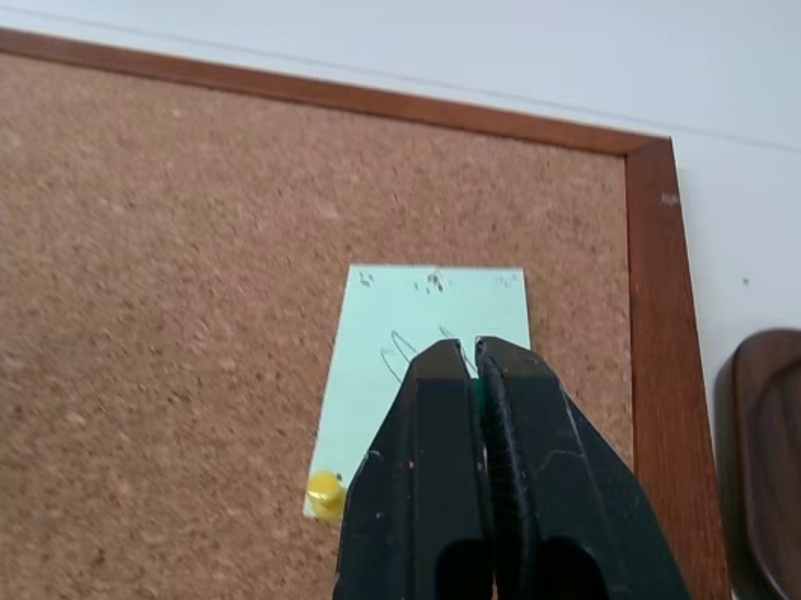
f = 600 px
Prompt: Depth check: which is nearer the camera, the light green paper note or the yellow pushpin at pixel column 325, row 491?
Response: The yellow pushpin is closer to the camera.

